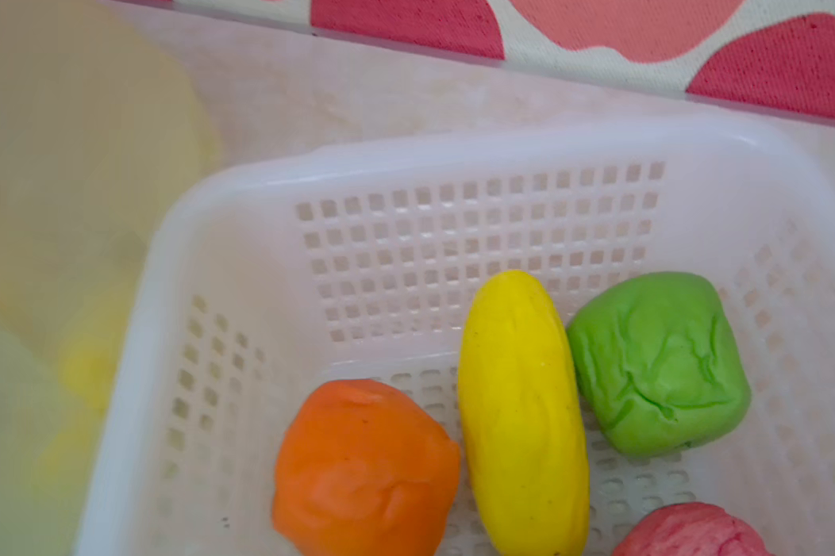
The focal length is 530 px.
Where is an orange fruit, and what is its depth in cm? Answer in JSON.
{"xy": [366, 481], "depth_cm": 18.7}
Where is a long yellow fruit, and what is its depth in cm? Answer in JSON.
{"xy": [523, 419], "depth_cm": 20.8}
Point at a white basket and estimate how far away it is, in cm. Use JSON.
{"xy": [469, 147], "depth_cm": 22.6}
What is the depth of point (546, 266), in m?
0.26
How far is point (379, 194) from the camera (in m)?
0.23
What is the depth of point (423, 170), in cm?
22.5
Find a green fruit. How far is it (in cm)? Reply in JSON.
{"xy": [658, 362], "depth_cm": 21.1}
